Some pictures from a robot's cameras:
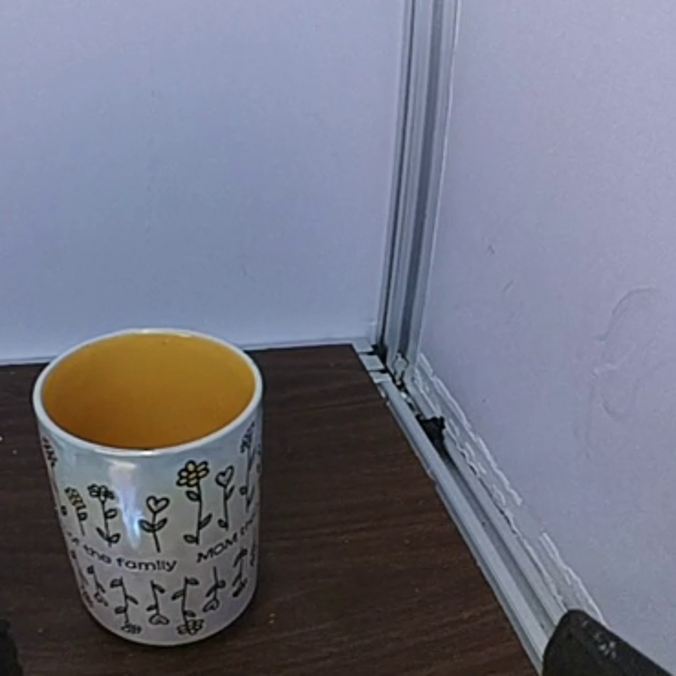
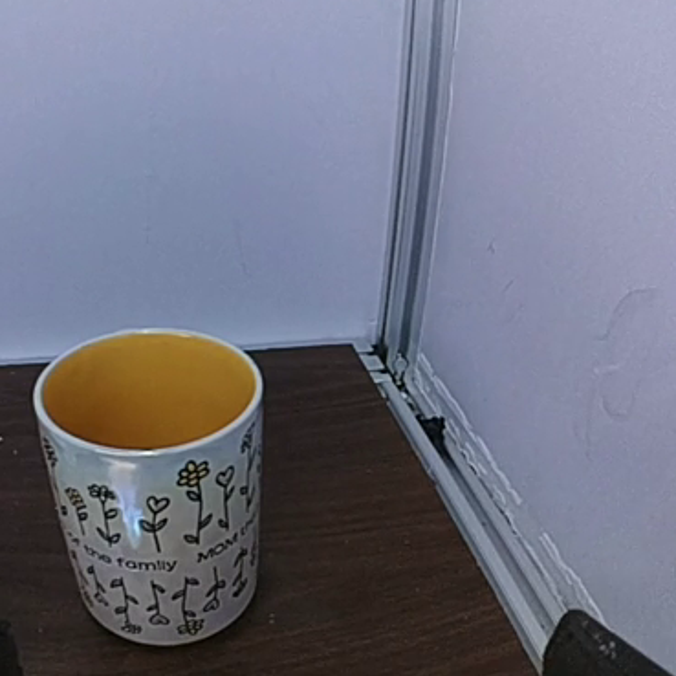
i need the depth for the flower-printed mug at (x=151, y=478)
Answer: 20.1 cm
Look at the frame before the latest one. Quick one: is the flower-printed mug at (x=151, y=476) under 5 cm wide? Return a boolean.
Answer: false
